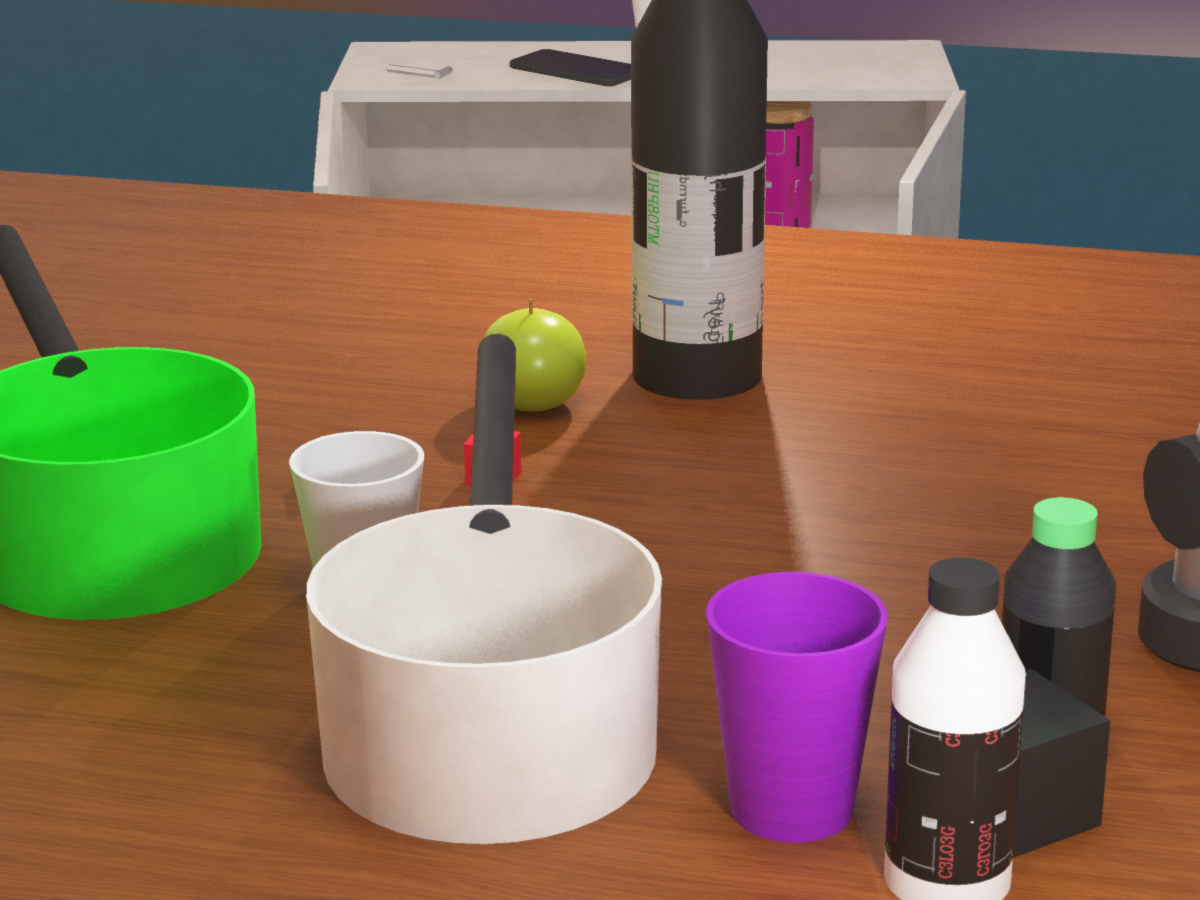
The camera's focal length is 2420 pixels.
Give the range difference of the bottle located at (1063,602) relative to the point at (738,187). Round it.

-0.4m

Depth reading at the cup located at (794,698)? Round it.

1.1m

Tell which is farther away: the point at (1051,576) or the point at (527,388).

the point at (527,388)

